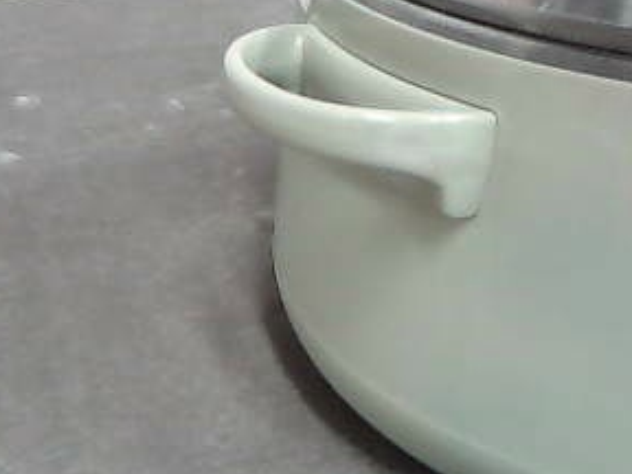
The camera sees the point at <562, 404> at a depth of 9.2 inches.
Looking at the point at <582, 117> and the point at <356, 382>, the one further back is the point at <356, 382>.
The distance between the lens and the point at <398, 69> is 9.2 inches.
The image puts the point at <207, 470> at a depth of 11.5 inches.
